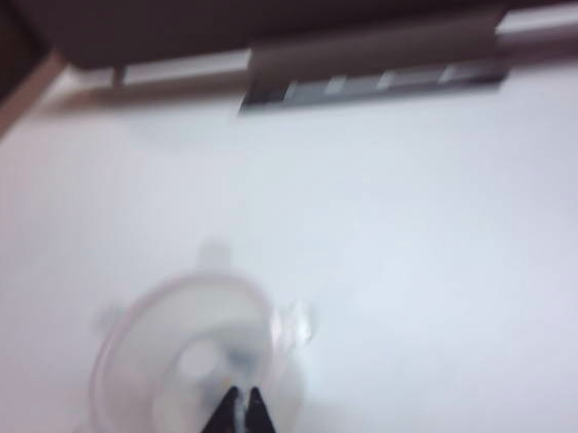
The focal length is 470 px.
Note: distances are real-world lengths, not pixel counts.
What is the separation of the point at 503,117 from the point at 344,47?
0.262m

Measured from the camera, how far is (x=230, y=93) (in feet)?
2.495

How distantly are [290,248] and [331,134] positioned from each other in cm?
18.6

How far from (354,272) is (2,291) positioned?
454 millimetres

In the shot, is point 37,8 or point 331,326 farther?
point 37,8

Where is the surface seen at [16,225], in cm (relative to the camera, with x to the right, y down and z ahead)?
(-40.2, 1.4, 69.3)

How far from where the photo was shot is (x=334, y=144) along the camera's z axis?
1.954 feet

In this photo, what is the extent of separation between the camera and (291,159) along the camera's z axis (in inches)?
23.77

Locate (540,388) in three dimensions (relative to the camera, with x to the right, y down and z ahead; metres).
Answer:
(0.179, 0.123, 0.342)

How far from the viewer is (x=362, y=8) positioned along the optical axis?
658 millimetres

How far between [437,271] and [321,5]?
437 millimetres

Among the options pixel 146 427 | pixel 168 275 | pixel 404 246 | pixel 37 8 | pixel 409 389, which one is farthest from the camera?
pixel 37 8

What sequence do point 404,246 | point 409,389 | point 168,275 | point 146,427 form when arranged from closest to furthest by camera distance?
point 409,389 → point 146,427 → point 404,246 → point 168,275

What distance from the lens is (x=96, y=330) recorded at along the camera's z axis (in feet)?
1.674

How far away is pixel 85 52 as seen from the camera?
0.879m

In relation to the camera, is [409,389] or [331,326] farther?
[331,326]

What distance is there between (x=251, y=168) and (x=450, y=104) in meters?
0.261

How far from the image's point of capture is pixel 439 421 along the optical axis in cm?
34.8

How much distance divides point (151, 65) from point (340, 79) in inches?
15.39

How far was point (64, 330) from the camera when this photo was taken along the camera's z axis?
0.526 metres

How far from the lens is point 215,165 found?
2.111ft

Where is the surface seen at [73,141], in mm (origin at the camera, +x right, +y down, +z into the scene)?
(-373, -131, 813)

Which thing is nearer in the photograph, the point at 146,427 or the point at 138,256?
the point at 146,427
